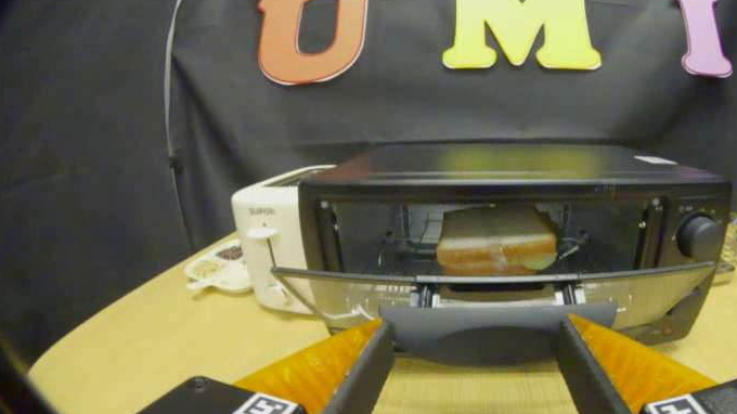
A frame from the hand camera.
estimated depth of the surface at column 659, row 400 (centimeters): 6.0
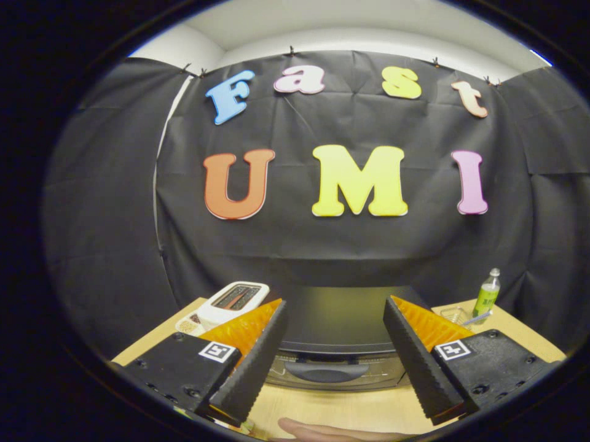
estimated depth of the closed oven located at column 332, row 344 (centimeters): 22.6
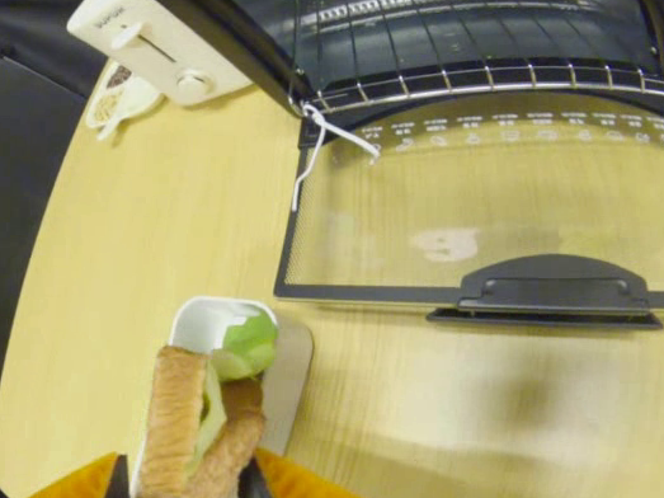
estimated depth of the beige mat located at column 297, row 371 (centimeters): 22.6
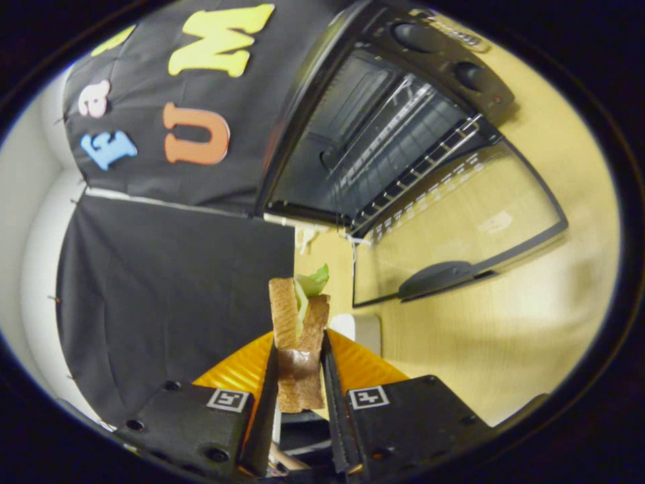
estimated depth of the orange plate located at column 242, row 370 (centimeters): 8.3
